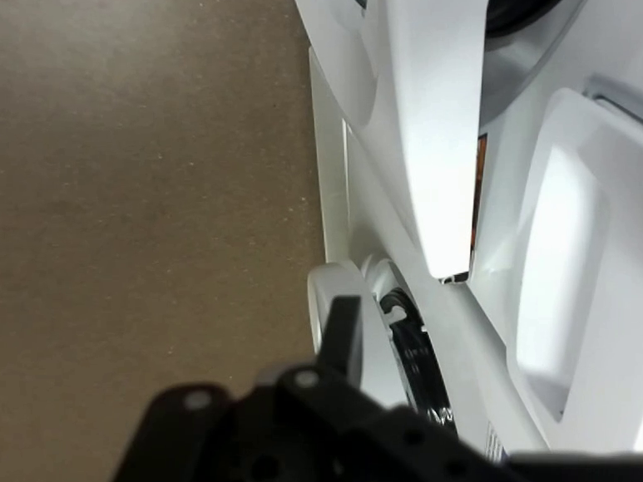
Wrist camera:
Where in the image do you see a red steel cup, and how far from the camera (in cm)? This photo doesn't show any red steel cup.
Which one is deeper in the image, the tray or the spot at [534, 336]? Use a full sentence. Of the spot at [534, 336] and the tray, the more remote from the camera is the spot at [534, 336].
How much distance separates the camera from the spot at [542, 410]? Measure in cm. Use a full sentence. Relative to the camera, the spot at [542, 410] sits at a depth of 23.3 centimeters.
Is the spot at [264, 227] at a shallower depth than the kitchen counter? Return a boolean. This photo doesn't show any kitchen counter.
